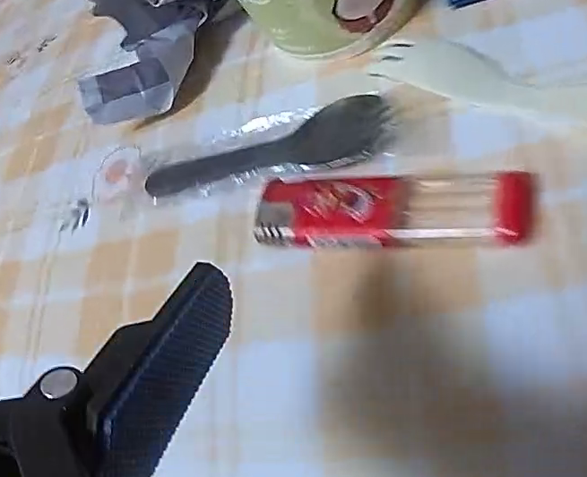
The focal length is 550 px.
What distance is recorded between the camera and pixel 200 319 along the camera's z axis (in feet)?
0.363

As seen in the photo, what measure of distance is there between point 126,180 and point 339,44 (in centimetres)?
11.0

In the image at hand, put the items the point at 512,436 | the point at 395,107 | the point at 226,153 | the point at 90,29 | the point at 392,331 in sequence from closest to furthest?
the point at 512,436 → the point at 392,331 → the point at 395,107 → the point at 226,153 → the point at 90,29

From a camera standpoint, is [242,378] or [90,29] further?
[90,29]

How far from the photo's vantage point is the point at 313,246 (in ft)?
0.572

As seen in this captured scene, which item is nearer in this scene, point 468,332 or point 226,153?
point 468,332

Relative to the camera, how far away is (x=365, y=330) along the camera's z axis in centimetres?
15.3

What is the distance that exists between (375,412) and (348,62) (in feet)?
0.437

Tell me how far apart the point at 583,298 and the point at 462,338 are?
0.033 m

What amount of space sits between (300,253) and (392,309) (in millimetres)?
37

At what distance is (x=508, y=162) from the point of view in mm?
154

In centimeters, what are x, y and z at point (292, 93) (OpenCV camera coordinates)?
(-0.1, -5.7, 21.4)

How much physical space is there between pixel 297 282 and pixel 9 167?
8.89 inches

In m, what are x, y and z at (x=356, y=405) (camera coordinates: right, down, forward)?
(0.015, 0.045, 0.145)

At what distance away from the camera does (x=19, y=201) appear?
27.9 cm

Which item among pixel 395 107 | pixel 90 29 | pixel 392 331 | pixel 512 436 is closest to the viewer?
pixel 512 436

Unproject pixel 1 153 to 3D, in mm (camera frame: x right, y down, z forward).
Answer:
(-193, -41, 321)

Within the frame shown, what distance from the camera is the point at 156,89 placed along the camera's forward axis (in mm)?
234

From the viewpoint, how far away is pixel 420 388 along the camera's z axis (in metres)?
0.138

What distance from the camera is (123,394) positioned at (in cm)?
8.4

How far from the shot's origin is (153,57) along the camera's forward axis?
0.759ft

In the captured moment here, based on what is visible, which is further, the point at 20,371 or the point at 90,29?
the point at 90,29
